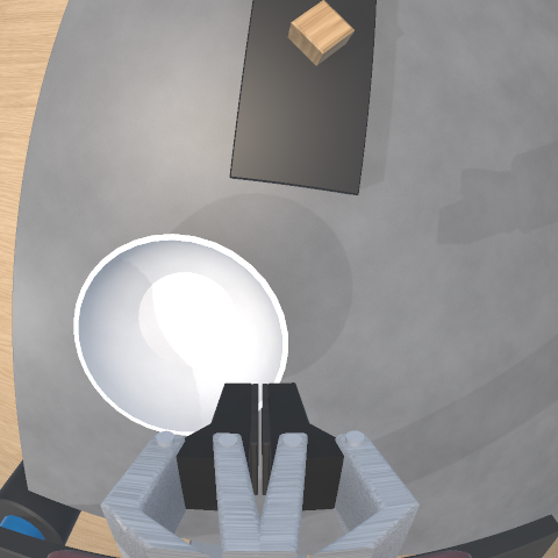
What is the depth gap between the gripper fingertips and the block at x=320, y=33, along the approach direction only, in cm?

About 7.5cm.

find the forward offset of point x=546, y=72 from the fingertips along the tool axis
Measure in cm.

About 12.3cm.

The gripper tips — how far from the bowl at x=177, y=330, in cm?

About 12.3cm.

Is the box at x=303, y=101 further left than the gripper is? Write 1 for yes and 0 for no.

0

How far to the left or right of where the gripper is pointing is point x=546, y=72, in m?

Right 0.215m.

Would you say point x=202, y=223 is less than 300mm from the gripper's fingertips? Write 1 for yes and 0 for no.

1

